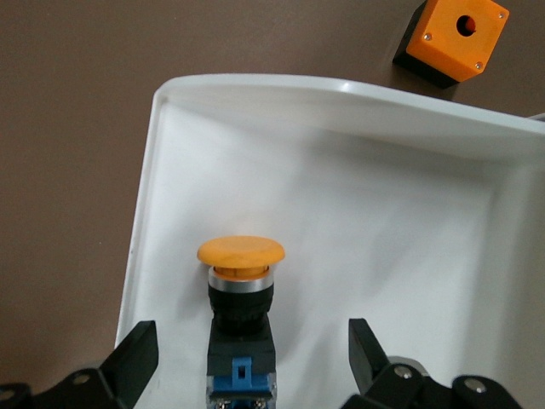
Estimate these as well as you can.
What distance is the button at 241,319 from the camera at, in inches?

about 5.6in

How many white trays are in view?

Just one

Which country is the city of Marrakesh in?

Morocco

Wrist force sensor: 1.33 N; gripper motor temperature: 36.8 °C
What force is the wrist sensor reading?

The wrist force sensor reads 1.33 N.

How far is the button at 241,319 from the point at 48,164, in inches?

about 13.0in

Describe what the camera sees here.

A push button with an orange mushroom-shaped top is in a white tray on a brown surface, with an orange and black box beyond the tray and black gripper fingers at the bottom edge.

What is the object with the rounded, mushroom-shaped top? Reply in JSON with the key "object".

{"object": "push button"}

